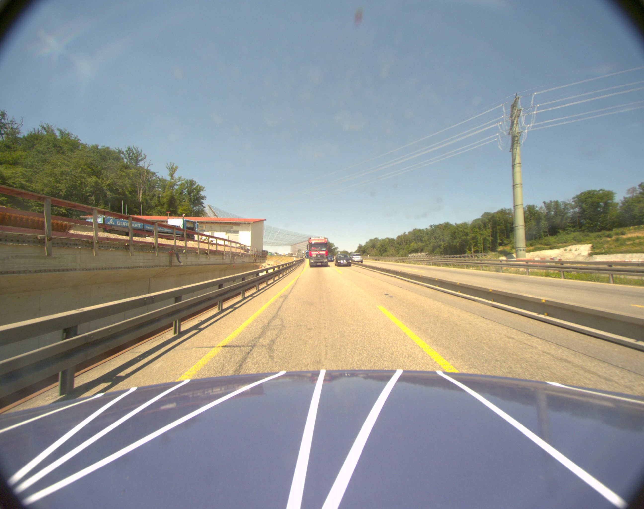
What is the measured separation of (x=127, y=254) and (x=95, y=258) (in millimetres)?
1727

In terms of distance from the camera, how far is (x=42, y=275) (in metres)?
7.05

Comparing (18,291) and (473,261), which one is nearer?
(18,291)

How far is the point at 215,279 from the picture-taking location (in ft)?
72.1

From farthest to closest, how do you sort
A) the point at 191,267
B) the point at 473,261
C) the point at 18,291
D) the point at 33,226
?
the point at 473,261, the point at 191,267, the point at 33,226, the point at 18,291

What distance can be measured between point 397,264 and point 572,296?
24034 millimetres

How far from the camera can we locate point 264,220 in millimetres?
41844

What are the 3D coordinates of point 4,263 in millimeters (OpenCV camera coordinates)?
(-8713, 179, 6182)

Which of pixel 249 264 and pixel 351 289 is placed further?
pixel 249 264

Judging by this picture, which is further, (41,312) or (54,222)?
(41,312)

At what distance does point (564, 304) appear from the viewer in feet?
22.4

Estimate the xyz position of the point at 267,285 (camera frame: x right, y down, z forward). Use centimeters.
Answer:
(-309, 158, 1263)

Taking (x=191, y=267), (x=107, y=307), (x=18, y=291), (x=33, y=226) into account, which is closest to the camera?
(x=18, y=291)

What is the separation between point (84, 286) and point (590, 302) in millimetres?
17985

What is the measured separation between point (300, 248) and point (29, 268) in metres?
38.1

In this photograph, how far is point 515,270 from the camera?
1584cm

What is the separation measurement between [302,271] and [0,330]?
18.0 m

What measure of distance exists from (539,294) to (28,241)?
16915mm

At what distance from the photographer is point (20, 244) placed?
654cm

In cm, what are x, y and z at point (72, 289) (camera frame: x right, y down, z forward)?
(-980, 125, 884)

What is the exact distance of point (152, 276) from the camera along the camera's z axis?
12729 millimetres

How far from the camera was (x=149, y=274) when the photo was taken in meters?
12.0

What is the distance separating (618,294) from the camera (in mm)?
7887
